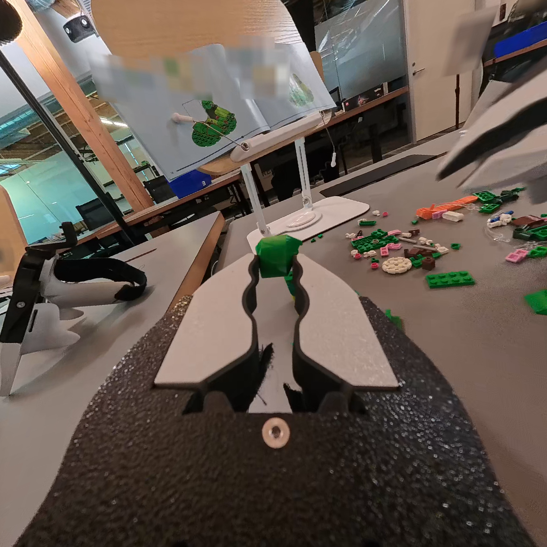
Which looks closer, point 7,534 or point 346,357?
point 346,357

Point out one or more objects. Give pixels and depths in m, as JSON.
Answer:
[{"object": "green plate", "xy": [449, 279], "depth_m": 0.204}, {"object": "open instruction booklet", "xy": [207, 118], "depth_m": 0.306}, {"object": "black-and-white headset", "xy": [74, 284], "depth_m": 0.283}]

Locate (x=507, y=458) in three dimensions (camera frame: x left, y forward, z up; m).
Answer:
(-0.110, 0.108, -0.087)

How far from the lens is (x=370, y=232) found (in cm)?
33.7

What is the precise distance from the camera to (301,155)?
454mm

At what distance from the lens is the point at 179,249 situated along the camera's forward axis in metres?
0.467

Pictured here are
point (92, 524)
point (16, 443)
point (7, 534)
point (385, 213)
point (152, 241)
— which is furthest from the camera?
point (152, 241)

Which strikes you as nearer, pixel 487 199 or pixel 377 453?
pixel 377 453

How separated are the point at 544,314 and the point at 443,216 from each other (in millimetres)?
175

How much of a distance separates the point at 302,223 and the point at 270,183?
8.531ft

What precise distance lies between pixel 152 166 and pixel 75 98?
1469 millimetres

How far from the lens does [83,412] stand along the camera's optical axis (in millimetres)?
165

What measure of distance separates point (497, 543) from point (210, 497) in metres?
0.048

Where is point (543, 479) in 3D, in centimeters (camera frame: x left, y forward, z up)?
(-11.7, 9.9, -8.9)

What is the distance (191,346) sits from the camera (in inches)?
2.87

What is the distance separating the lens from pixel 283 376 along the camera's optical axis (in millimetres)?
189

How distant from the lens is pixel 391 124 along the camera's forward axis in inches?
141.84

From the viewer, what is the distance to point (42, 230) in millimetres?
3859
